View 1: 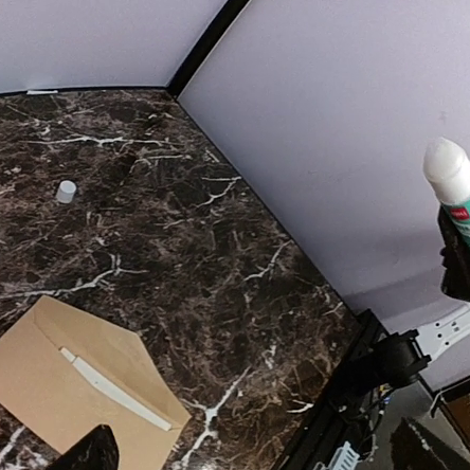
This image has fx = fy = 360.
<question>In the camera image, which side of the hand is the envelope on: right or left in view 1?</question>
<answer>left</answer>
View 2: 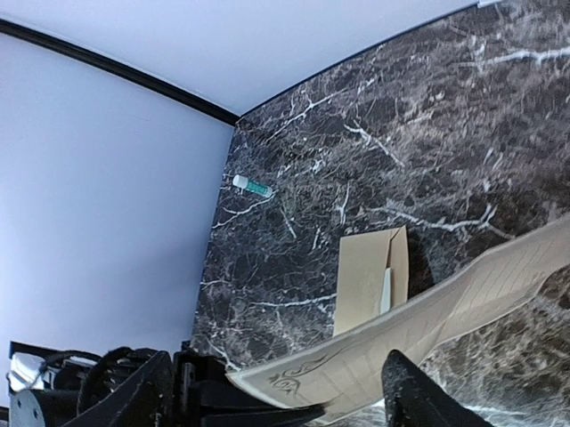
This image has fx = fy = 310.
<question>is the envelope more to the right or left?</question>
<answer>right</answer>
